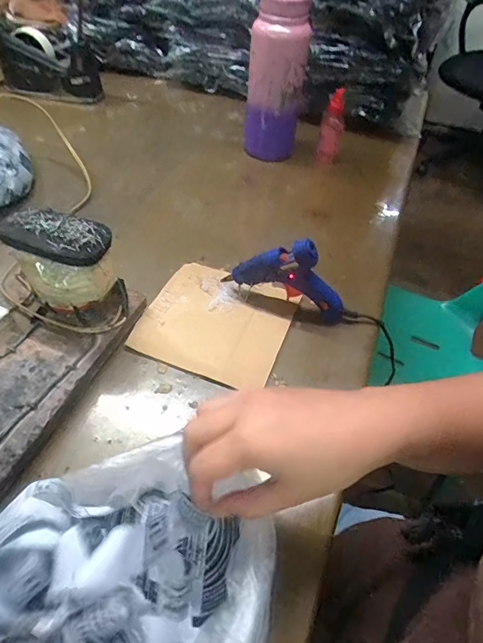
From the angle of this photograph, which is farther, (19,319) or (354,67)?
(354,67)

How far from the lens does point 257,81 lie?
684 mm

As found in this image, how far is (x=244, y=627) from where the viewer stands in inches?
8.74

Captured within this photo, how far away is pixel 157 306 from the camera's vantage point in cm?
47.7

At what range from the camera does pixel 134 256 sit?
54.6 centimetres

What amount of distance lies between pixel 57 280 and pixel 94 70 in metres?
0.696

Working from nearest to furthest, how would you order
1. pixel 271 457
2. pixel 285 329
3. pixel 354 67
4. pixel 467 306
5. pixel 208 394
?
pixel 271 457, pixel 208 394, pixel 285 329, pixel 354 67, pixel 467 306

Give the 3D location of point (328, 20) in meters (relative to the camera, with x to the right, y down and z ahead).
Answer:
(0.152, -0.527, 0.720)

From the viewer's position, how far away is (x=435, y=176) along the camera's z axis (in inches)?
89.16

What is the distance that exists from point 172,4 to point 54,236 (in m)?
0.757

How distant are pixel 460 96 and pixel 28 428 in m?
2.643

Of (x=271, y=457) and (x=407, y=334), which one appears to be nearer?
(x=271, y=457)

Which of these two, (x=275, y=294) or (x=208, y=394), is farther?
(x=275, y=294)

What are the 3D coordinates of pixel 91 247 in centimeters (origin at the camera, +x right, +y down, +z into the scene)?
(-13.4, -6.6, 36.4)

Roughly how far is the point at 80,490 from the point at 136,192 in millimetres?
505

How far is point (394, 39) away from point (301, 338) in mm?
551

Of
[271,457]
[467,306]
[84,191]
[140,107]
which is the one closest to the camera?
[271,457]

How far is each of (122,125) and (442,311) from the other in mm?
901

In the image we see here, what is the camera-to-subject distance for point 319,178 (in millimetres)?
722

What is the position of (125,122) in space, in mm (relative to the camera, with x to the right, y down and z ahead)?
(-294, -505, 1033)

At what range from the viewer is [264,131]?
2.491 ft

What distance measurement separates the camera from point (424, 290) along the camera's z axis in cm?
204.2

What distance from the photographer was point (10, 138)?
64.9 centimetres
